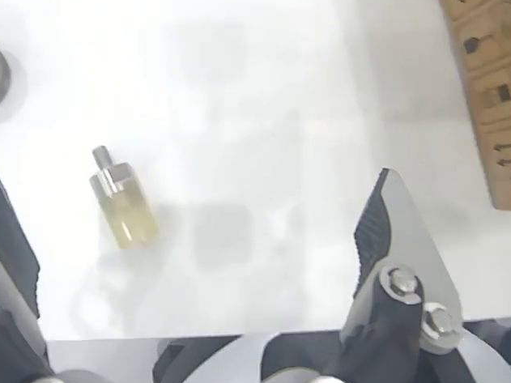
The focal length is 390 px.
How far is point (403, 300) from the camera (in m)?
0.080
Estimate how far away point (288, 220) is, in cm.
24.6
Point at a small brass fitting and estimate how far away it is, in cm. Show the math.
Position in the image: (123, 207)
Edges: (98, 146), (143, 245)
Apparent span = sqrt((143 - 98)**2 + (245 - 146)**2) = 109 px
Real span ~ 6.2 cm
Depth = focal length * real span / apparent span = 390 * 6.2 / 109 = 22.2 cm
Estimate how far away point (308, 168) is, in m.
0.252
